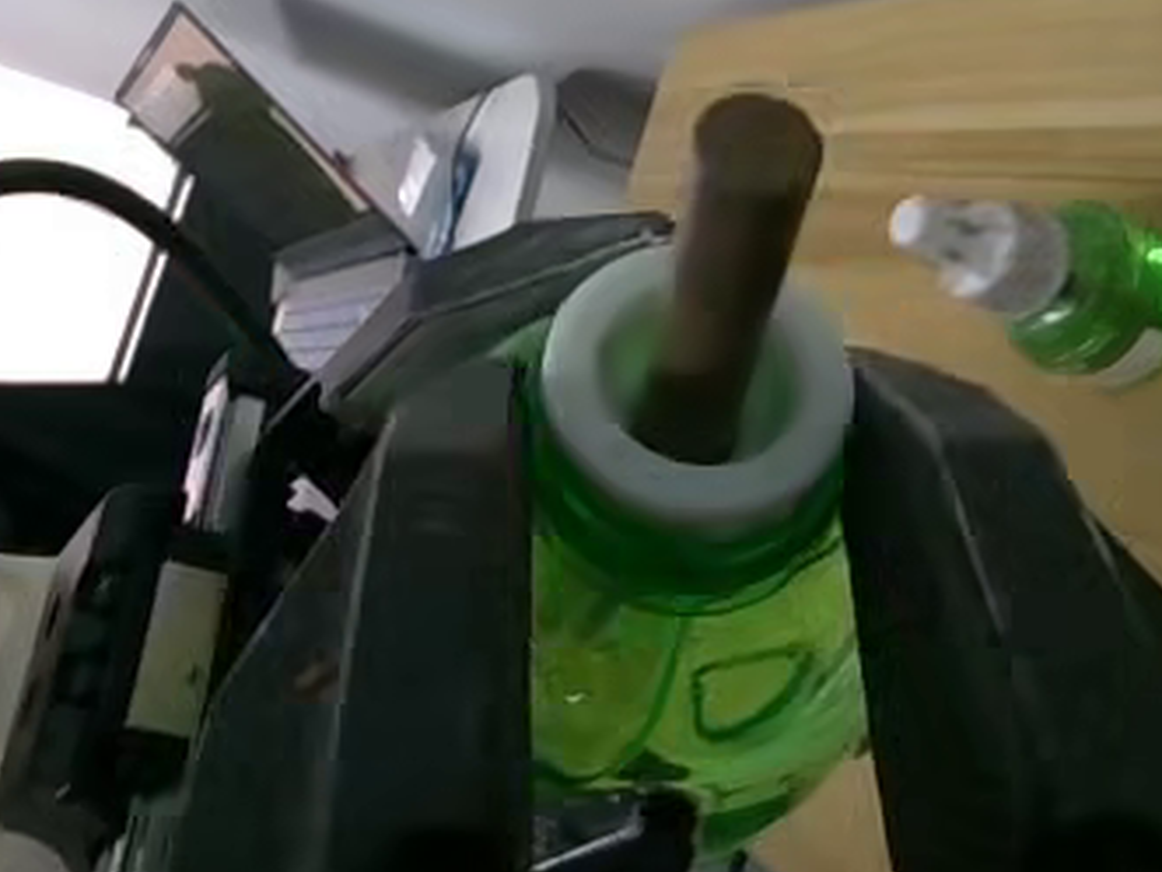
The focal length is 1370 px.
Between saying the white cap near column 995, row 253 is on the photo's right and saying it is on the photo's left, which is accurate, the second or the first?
the first

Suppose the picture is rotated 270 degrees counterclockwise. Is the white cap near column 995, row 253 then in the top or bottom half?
bottom

